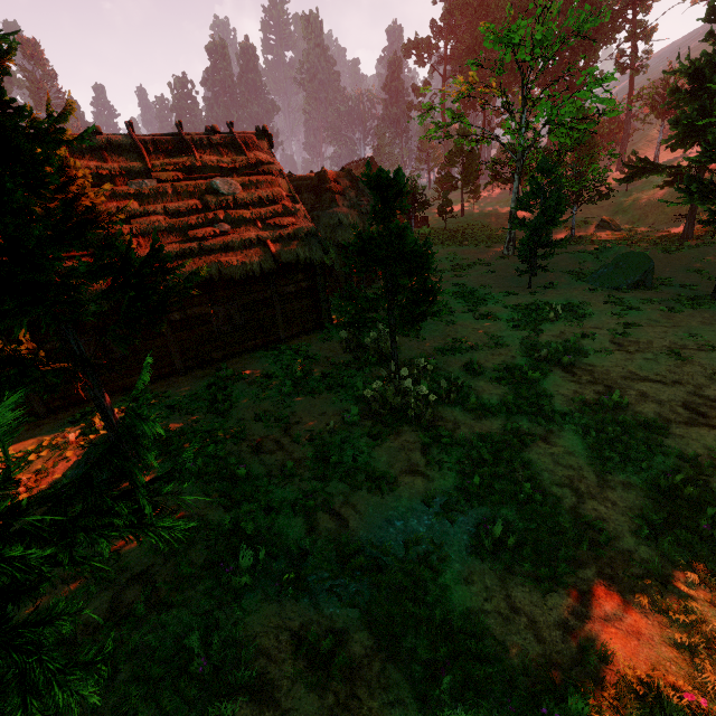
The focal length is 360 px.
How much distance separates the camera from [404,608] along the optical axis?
522 cm

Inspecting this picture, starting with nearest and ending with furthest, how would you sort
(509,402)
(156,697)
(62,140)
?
1. (156,697)
2. (62,140)
3. (509,402)

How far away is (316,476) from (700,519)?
694 centimetres

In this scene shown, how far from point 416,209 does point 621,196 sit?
21.5m

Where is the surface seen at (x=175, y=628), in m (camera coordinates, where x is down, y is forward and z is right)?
(3.48, 4.61, -2.36)

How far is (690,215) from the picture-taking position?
23875 millimetres

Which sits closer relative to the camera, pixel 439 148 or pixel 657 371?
pixel 657 371

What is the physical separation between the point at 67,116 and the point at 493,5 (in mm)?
62365

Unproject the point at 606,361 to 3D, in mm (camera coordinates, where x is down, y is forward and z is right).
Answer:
(125, 11414, 7936)

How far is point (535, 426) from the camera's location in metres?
8.76

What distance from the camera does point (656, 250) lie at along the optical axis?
69.7 feet

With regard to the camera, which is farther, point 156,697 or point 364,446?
point 364,446

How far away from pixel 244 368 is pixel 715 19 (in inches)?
1292

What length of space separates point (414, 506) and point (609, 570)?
3.14 meters

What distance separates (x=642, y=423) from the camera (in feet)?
27.8

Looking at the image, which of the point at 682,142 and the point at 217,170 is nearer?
the point at 217,170

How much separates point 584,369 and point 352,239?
26.7ft

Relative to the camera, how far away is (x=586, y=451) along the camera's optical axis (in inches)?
308

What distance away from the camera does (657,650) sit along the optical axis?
15.0 feet

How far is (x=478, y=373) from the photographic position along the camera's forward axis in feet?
37.5

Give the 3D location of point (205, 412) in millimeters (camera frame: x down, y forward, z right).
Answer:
(1607, 10602, -4522)

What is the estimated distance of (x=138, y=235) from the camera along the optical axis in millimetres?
11617

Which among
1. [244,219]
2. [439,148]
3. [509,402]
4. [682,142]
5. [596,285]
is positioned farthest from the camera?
[439,148]
